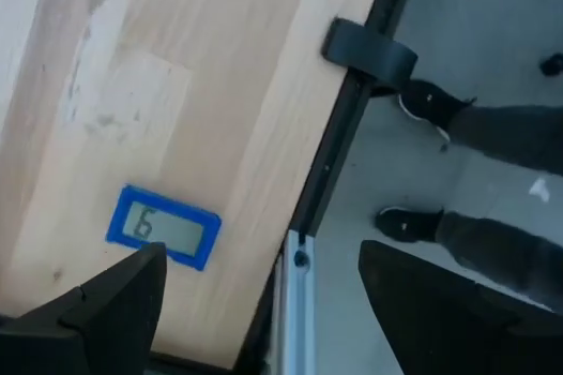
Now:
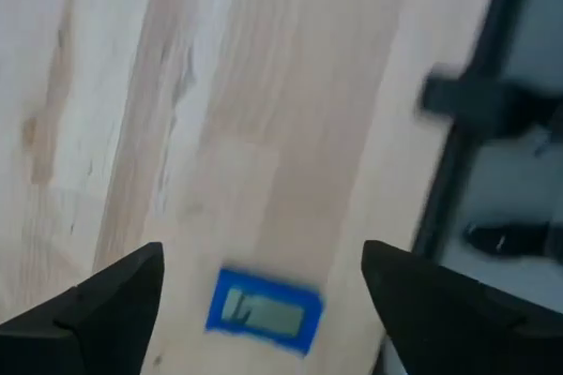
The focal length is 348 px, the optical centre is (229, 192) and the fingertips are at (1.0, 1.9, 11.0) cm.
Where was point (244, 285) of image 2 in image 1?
[147, 203]
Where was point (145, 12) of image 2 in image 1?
out of view
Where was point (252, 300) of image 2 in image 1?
[153, 217]
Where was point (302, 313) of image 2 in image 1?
[200, 234]
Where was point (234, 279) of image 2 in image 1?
[138, 195]
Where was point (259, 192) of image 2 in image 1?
[170, 113]
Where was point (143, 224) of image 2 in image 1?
[50, 133]
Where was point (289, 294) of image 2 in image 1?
[189, 216]
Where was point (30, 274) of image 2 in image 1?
out of view
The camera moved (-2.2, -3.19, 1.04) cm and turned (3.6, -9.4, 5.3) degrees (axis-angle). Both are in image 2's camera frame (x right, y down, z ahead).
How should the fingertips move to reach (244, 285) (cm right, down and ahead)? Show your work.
Same point in image 1: (147, 203)
Lens distortion: small
With the camera's turn undone = (147, 203) rotated by (-3.6, 9.4, -5.3) degrees = (208, 229)
Shift in y = 229 − 285 = -56 px
Pixels from centre = 229 − 192 = 37 px
Depth = (focal length × move down − pixels from centre × move ahead) ÷ shift = (348 × (-3.19) − 37 × 1.04) ÷ (-56) = (-1110.12 − 38.48) ÷ (-56) = -1148.6 ÷ (-56) = 20.5 cm
Right of the camera = (x − centre x) × depth ÷ focal length = (244 − 229) × 20.5 ÷ 348 = 0.9 cm
Down from the camera = (y − centre y) × depth ÷ focal length = (285 − 192) × 20.5 ÷ 348 = 5.5 cm
From the fingertips = (right, down, depth) − fingertips = (0.9, 5.5, 20.5) − (1.0, 1.9, 11.0) = (-0.1, 3.6, 9.5) cm
Is that point where the fingertips would close? no
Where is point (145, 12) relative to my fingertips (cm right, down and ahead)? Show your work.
Same point in image 1: out of view, so can't triangulate
Depth ≈ 19.6 cm
Right of the camera = (x − centre x) × depth ÷ focal length = (145 − 229) × 19.6 ÷ 348 = -4.7 cm
Down from the camera = (y − centre y) × depth ÷ focal length = (12 − 192) × 19.6 ÷ 348 = -10.1 cm
From the fingertips = (right, down, depth) − fingertips = (-4.7, -10.1, 19.6) − (1.0, 1.9, 11.0) = (-5.7, -12.0, 8.6) cm
Is that point where the fingertips would close? no
